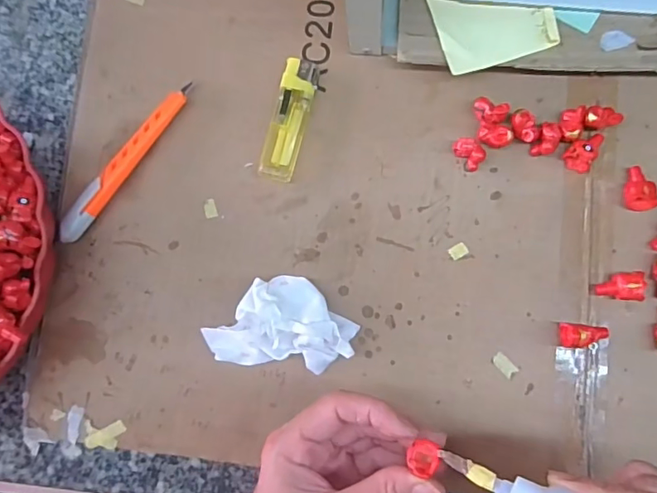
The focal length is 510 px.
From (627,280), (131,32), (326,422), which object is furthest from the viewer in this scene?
(131,32)

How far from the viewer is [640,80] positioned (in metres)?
0.318

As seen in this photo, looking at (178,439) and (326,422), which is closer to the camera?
(326,422)

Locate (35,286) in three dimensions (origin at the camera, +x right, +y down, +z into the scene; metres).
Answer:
(-0.170, 0.023, 0.292)

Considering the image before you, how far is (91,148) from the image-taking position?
34.7 centimetres

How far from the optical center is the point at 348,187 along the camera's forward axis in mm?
328

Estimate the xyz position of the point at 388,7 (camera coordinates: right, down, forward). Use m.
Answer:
(0.038, -0.152, 0.328)

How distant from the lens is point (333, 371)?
0.309 metres

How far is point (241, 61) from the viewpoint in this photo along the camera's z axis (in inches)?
13.68

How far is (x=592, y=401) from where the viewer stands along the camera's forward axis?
29.1cm

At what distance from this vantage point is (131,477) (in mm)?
316

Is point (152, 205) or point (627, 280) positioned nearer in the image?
point (627, 280)

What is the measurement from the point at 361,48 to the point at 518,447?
0.874 ft

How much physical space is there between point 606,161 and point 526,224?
6.3cm

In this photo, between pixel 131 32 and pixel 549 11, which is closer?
pixel 549 11

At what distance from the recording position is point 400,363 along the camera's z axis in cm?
30.7

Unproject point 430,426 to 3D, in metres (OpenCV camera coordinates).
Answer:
(0.061, 0.108, 0.298)

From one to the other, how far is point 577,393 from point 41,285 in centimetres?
32.1

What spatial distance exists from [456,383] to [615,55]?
219mm

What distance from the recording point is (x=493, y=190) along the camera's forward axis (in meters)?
0.319

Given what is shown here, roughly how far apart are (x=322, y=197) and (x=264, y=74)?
93mm

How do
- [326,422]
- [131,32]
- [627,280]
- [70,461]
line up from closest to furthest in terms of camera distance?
[326,422], [627,280], [70,461], [131,32]

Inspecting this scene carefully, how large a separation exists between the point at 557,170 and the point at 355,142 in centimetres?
12.8
